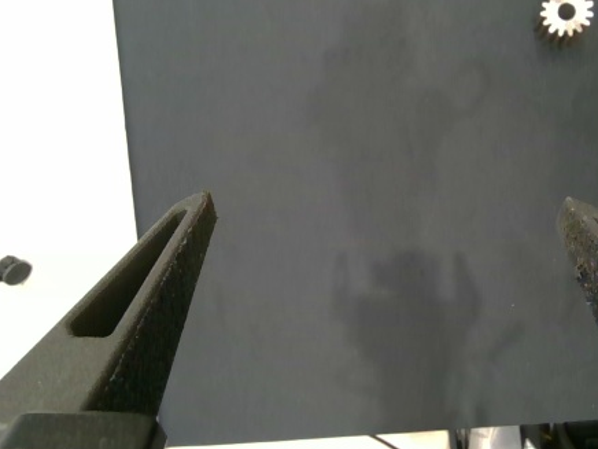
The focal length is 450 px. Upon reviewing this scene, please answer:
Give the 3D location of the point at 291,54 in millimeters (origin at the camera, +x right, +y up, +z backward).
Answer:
(-6, 167, -438)

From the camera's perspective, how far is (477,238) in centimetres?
39.3

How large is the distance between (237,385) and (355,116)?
11.24 inches

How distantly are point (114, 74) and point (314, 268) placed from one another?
0.29 m

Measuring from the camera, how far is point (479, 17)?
0.40 metres

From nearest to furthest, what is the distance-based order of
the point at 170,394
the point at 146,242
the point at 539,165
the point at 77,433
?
the point at 77,433 < the point at 146,242 < the point at 539,165 < the point at 170,394

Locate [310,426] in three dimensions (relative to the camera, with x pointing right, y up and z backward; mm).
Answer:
(12, -193, -427)

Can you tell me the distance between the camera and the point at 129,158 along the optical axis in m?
0.48

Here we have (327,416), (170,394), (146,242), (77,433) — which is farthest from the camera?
(170,394)

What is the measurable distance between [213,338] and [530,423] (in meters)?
0.31

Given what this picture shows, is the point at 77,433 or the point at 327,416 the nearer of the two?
the point at 77,433

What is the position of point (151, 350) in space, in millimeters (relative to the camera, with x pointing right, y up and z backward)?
(-27, -24, -87)

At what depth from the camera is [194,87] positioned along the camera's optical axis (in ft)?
1.51

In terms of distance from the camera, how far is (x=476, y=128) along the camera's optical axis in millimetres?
394

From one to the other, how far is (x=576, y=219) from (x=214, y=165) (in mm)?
382

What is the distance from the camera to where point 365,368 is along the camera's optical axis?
416 mm

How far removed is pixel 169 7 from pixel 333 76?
189 mm

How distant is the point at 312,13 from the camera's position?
1.423ft

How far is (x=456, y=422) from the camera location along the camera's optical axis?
0.39 metres

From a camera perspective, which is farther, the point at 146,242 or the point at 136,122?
the point at 136,122

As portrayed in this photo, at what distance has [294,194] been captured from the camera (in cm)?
43.5

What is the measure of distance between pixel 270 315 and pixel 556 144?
0.31 meters

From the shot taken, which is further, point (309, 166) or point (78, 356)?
point (309, 166)
